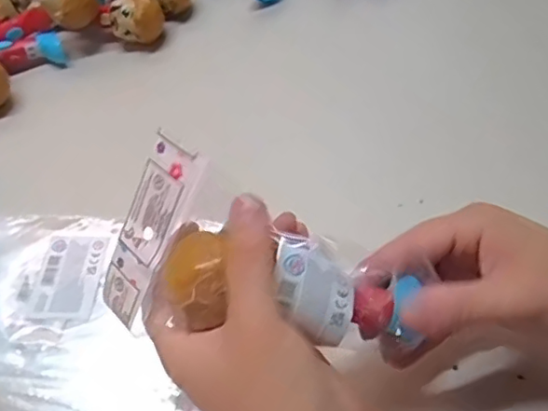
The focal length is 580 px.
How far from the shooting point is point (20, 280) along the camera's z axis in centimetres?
38.5

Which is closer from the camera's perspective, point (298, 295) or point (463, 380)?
point (298, 295)

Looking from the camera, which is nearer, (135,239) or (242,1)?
(135,239)

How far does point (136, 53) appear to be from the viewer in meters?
0.549

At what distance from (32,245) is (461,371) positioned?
28.7 cm

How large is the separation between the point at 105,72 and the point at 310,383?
1.336 ft

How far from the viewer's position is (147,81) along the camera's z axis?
1.862ft

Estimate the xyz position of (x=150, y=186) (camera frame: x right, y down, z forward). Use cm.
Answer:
(-5.7, -0.9, 27.3)

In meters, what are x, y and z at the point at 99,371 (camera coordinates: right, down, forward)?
(-0.101, 0.096, 0.347)

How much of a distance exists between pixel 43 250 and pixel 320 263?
0.216 meters

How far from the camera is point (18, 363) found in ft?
1.164

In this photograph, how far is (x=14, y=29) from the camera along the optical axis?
0.524 metres

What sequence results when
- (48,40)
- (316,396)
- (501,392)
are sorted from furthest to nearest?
1. (48,40)
2. (501,392)
3. (316,396)

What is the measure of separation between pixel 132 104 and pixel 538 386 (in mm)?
424

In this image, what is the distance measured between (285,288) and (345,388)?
49 millimetres

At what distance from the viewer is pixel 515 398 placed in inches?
13.13

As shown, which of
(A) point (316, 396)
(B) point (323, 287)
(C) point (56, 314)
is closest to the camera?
(A) point (316, 396)

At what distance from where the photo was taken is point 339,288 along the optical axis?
0.268 meters

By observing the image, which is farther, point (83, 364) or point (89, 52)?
point (89, 52)

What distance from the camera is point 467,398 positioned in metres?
0.334

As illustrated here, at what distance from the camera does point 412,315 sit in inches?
10.48

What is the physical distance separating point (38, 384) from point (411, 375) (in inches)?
8.48

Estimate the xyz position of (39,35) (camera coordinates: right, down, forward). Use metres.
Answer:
(-0.208, -0.152, 0.524)
